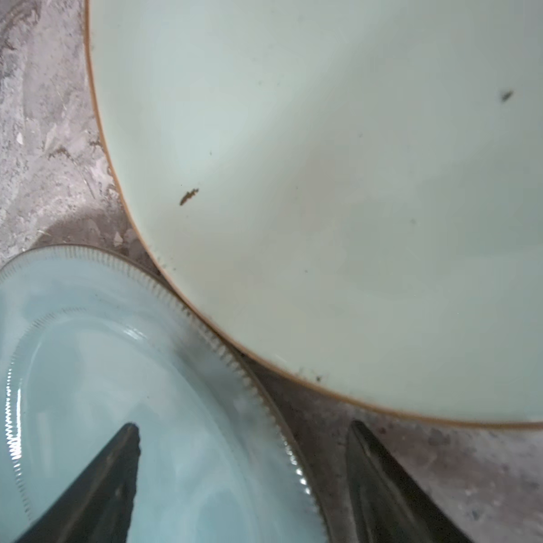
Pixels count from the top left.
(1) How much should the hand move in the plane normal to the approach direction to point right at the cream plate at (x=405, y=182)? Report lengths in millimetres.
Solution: 47 mm to the right, then 69 mm up
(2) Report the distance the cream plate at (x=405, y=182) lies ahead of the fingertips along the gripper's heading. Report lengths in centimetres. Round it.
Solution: 2 cm
